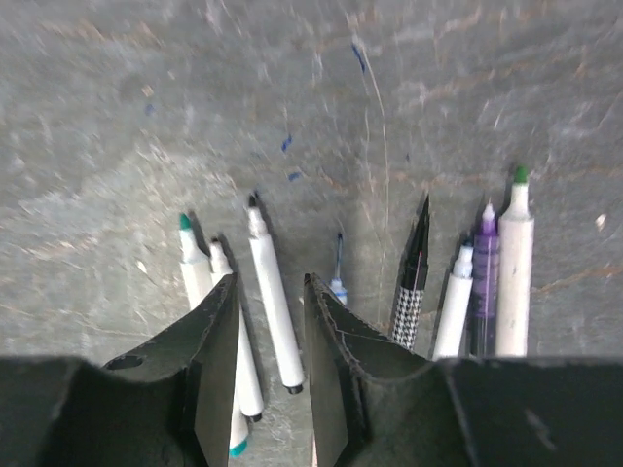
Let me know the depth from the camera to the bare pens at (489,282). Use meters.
The depth is 0.17 m.
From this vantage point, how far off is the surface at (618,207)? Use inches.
The surface at (618,207) sits about 7 in away.
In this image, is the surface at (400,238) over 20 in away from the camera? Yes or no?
No
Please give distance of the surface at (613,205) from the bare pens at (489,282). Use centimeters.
Roughly 6 cm.
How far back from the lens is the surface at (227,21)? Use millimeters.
Looks like 161 mm.
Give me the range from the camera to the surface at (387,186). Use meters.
The camera is 0.17 m from the surface at (387,186).
